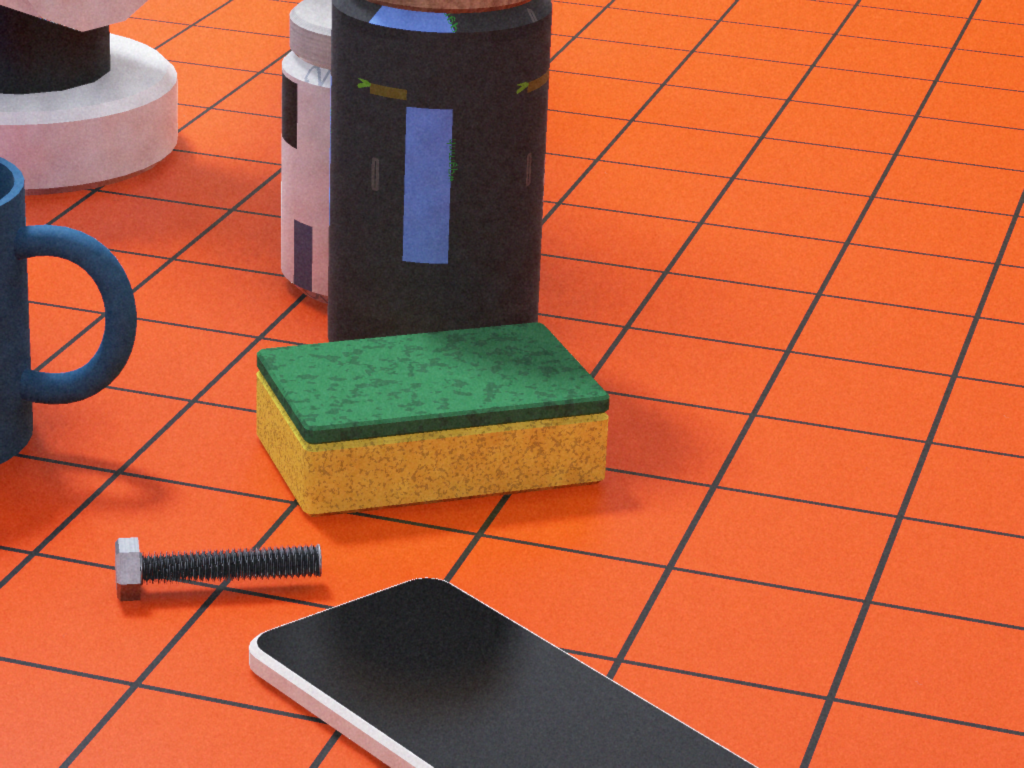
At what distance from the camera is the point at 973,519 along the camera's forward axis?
0.825 metres

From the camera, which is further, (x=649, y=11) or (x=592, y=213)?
(x=649, y=11)

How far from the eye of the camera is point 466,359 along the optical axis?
0.847 m

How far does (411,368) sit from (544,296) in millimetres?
154

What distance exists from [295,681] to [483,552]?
0.105 metres

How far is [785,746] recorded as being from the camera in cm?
69.6

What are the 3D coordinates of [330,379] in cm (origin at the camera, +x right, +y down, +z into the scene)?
(-5.7, -0.1, 82.8)

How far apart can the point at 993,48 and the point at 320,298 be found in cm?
48.5

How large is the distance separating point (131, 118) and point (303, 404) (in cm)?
30.0

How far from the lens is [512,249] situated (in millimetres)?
887

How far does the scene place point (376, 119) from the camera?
34.00 inches

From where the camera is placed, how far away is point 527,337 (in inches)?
34.07

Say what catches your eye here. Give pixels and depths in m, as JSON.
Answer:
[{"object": "mug", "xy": [16, 323], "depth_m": 0.826}, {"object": "sponge", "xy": [429, 418], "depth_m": 0.806}]

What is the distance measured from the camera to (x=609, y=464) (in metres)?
0.851

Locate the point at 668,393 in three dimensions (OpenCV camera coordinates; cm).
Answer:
(5.4, 0.3, 90.6)

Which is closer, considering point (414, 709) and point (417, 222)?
point (414, 709)

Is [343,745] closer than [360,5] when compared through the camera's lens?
Yes

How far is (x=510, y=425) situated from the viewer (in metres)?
0.818
